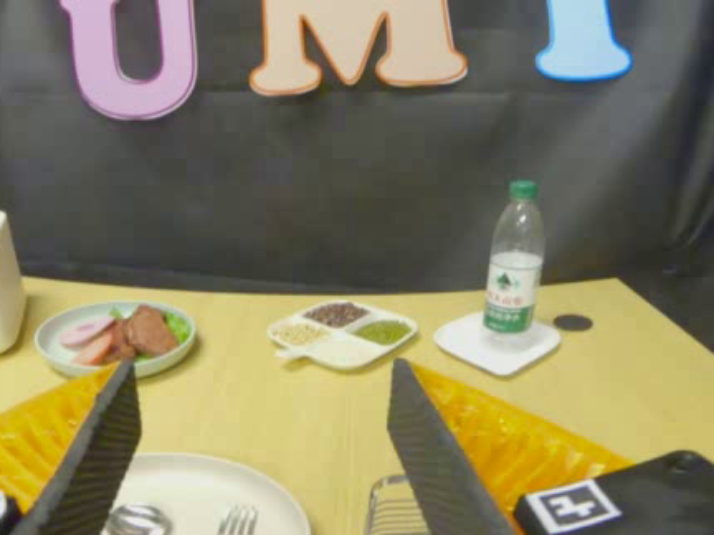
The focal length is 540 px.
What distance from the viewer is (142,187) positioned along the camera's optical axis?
893 millimetres

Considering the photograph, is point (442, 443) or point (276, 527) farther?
point (276, 527)

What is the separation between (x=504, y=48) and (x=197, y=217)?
604 millimetres

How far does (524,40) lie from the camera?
74.0cm

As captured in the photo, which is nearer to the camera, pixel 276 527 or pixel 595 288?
pixel 276 527

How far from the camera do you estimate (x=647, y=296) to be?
0.873 m

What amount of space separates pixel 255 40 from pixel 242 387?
60.2 cm

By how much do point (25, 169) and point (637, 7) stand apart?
1170 millimetres

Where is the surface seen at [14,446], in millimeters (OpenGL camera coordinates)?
(-64, -45, -87)

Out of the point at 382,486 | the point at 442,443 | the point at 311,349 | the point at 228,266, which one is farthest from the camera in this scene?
the point at 228,266

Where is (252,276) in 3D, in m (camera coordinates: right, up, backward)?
(-0.181, -0.021, -0.935)

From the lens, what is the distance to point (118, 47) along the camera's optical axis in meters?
0.795

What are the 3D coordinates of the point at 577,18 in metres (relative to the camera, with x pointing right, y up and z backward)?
(0.365, 0.420, -0.716)

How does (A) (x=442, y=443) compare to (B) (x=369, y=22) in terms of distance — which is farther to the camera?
(B) (x=369, y=22)

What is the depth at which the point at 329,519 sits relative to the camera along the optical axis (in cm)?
36.7

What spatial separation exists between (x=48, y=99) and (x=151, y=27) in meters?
0.268

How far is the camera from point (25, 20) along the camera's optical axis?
78.4 cm

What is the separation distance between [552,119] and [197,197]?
607mm

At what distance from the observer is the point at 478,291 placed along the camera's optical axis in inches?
34.00

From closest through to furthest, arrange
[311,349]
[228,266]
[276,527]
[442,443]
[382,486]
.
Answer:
[442,443] < [276,527] < [382,486] < [311,349] < [228,266]

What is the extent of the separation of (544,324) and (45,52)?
98.9 cm

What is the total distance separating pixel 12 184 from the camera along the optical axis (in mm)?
921

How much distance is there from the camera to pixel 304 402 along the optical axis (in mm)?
548
